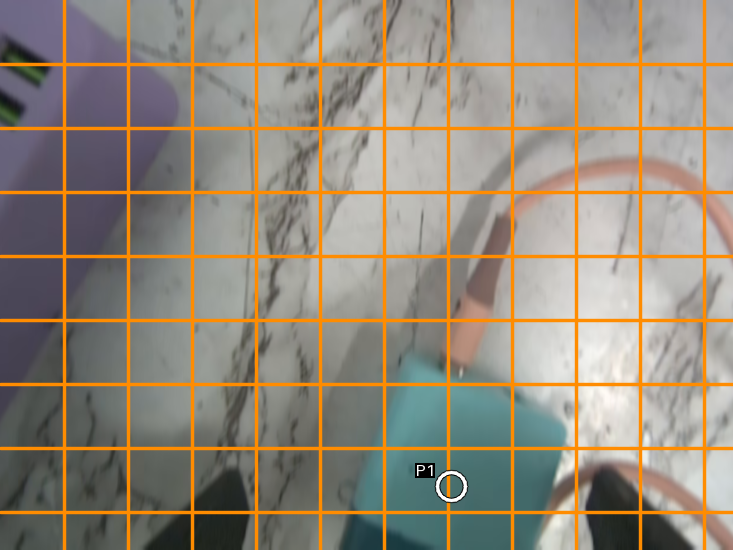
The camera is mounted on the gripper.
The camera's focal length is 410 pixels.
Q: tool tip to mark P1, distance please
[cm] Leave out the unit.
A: 1.5
